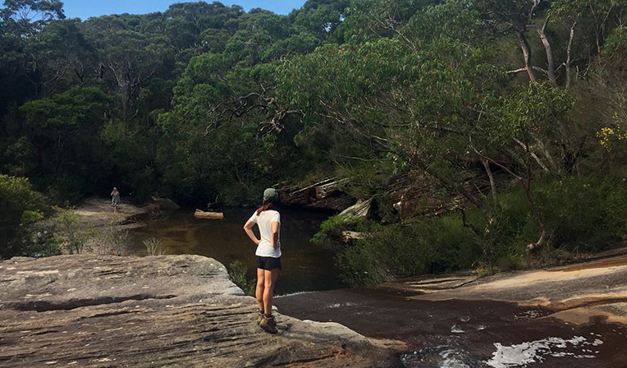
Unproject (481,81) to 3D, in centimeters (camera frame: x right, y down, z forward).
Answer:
(569, -347, 1583)

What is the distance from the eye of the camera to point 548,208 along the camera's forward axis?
13.1 meters

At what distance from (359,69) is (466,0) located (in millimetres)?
7967

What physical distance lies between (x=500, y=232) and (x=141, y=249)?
1574 centimetres

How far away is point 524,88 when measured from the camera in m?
12.4

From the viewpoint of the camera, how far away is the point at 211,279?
24.5ft

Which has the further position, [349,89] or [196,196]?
[196,196]

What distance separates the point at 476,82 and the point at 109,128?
29971 millimetres

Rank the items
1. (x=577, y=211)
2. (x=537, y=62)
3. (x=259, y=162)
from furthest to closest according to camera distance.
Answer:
(x=259, y=162) > (x=537, y=62) > (x=577, y=211)

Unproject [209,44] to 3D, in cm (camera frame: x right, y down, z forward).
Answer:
(-1158, -1551, 5199)

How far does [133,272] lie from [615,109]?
1399 centimetres

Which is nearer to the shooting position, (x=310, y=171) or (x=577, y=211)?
(x=577, y=211)

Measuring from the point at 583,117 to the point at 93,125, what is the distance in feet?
109

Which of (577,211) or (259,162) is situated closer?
(577,211)

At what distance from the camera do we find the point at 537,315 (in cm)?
716

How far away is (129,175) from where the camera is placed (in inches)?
1408

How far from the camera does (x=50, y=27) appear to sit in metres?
42.7

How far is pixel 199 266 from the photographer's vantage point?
26.6 ft

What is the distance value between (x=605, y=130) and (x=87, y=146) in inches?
1309

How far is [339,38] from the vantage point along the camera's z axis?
4116cm

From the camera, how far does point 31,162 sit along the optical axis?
1236 inches

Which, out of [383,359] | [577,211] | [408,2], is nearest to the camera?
[383,359]

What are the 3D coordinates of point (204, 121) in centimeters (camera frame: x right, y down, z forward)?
(-736, -419, 3156)
